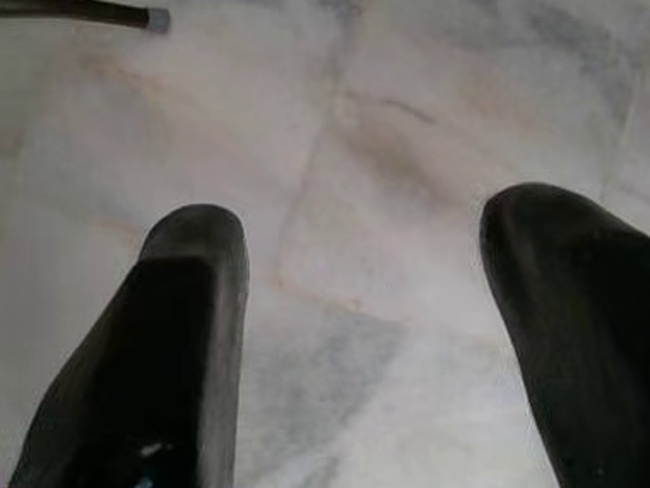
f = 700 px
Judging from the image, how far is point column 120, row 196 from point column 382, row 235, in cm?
Around 25.7 cm
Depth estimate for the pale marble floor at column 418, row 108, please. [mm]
Around 698 mm
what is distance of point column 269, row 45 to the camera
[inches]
Around 27.2 in
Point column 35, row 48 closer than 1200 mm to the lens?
Yes
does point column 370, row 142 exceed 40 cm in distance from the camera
Yes
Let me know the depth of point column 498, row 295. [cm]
Around 10.0 cm
